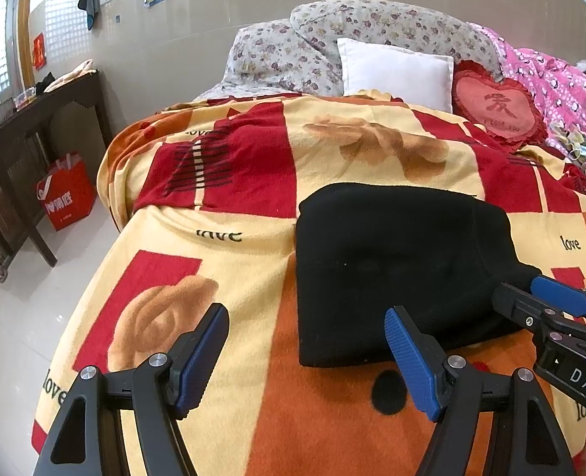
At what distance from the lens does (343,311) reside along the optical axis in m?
0.157

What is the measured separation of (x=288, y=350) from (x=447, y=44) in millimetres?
1080

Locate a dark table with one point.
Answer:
[33, 125]

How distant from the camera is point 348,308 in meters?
0.159

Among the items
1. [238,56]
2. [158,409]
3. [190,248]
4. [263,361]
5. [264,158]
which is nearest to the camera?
[158,409]

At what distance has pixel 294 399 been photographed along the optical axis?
15.3 centimetres

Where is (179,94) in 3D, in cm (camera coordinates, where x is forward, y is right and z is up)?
(114.7, -60.9, 76.1)

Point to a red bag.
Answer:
(67,193)

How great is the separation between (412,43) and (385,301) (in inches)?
37.61

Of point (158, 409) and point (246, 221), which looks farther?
point (246, 221)

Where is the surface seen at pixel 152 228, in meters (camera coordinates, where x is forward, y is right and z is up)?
(0.287, -0.173, 0.013)

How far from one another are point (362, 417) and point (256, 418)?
7.1cm

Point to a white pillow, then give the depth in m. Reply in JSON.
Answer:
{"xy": [394, 72], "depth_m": 0.635}

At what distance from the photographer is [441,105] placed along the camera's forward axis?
2.138ft

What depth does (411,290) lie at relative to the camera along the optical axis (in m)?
0.168

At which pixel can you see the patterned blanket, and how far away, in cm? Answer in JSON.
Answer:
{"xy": [233, 265], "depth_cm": 24.1}

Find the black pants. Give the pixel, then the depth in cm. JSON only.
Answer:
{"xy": [399, 269], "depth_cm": 17.8}

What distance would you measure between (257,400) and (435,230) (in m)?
0.188

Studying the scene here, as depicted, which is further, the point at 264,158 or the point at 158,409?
the point at 264,158

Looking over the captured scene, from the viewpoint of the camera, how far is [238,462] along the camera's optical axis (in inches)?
4.72

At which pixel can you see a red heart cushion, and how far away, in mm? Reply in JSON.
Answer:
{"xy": [500, 108], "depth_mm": 589}

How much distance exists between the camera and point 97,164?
1.379 metres

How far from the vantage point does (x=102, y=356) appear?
169mm
